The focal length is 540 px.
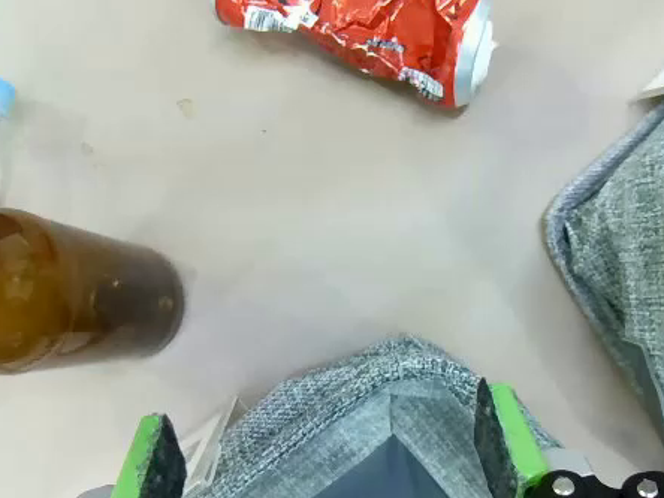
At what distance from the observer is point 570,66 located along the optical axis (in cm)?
24.4

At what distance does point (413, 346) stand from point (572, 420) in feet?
0.273

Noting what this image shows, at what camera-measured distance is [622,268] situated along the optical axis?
0.179m

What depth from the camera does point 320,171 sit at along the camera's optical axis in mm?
250

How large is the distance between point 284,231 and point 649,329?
16.0 centimetres

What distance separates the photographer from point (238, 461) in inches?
7.00

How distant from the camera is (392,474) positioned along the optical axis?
0.724ft

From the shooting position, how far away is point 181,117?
26.1 cm

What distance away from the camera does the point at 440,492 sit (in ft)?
0.714

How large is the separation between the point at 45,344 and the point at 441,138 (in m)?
0.188

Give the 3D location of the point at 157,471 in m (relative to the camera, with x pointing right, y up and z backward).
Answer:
(-0.040, -0.051, -0.113)

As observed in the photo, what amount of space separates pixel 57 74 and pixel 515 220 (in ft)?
0.850

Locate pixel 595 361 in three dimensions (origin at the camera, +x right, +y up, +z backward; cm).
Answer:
(12.2, -5.0, -22.5)

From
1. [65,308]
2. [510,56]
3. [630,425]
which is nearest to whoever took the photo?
[65,308]

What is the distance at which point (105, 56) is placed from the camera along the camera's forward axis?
0.890ft

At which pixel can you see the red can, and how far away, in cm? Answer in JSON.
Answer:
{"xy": [346, 14], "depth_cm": 22.3}

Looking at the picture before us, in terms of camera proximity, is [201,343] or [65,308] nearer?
[65,308]

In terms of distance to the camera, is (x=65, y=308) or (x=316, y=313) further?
(x=316, y=313)
